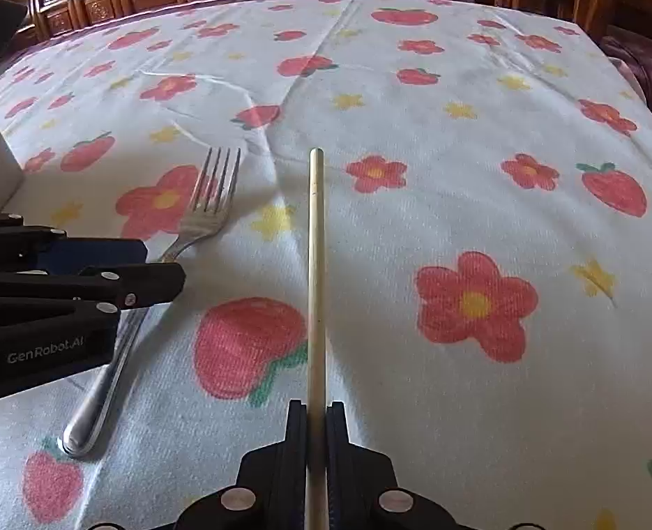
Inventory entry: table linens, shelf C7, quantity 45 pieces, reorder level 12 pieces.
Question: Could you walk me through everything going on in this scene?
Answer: A table is covered with a white cloth printed with red strawberries, red flowers and yellow stars. Black gripper fingers at the bottom hold a thin, pale stick upright in the view, while another black gripper marked "GenRobot.AI" reaches in from the left over a metal fork. Some brown wooden furniture shows along the far edge of the table.

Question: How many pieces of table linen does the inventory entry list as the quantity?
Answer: The entry lists a quantity of 45 pieces.

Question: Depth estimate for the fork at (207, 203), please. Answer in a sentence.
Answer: In camera coordinates, the fork at (207, 203) has a depth of 9.1 inches.

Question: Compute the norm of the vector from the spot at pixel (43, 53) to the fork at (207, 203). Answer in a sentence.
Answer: The actual distance between the spot at pixel (43, 53) and the fork at (207, 203) is close to 29.0 inches.

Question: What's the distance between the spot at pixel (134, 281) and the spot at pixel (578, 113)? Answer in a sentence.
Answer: The distance separating the spot at pixel (134, 281) and the spot at pixel (578, 113) is roughly 12.9 inches.

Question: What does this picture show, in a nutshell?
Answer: It shows a black gripper holding a slim, light-coloured stick above a patterned tablecloth, with a second gripper at the left near a piece of silverware.

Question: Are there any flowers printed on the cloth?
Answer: Yes, there are.

